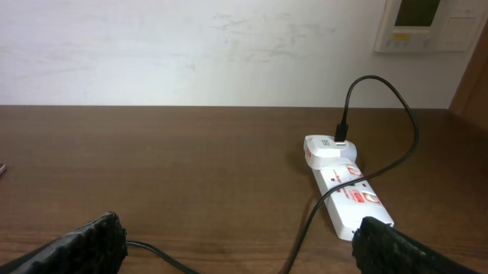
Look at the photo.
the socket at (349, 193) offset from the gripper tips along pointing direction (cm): 18.8
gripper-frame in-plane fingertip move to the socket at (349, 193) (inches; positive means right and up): [5.4, -5.0]
